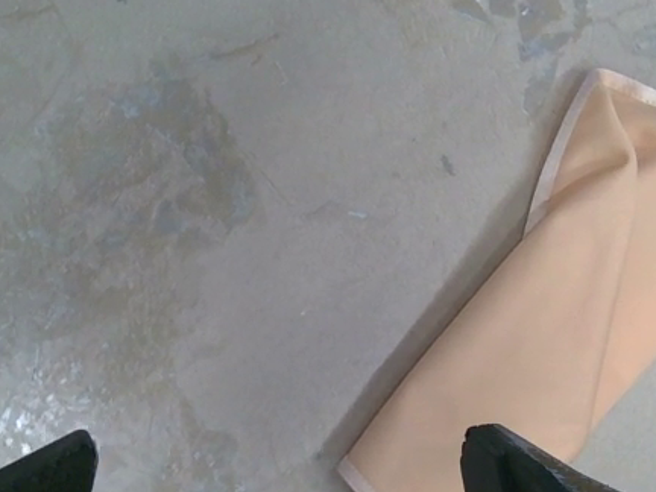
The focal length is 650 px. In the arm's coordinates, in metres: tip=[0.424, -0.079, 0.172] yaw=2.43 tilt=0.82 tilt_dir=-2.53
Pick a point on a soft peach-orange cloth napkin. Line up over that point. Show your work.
Soft peach-orange cloth napkin: pixel (655, 211)
Spot straight below the gripper: (217, 369)
Gap right in the image ≈ 0.208 m
Gap up in the image ≈ 0.075 m
Image right, in the arm's axes = (cos(yaw), sin(yaw)) = (cos(2.43), sin(2.43)) = (-0.757, 0.653)
Image up, in the arm's axes = (-sin(yaw), cos(yaw)) = (-0.653, -0.757)
Move = gap right * image right + gap up * image up = 0.208 * (-0.757, 0.653) + 0.075 * (-0.653, -0.757) = (-0.206, 0.079) m
Target = tip + move = (0.424, -0.079) + (-0.206, 0.079) = (0.218, 0.000) m
Length of the move = sqrt((-0.206)^2 + 0.079^2) = 0.221 m
Lined up before moving (within 0.02 m)? 0.221 >= 0.02, so no
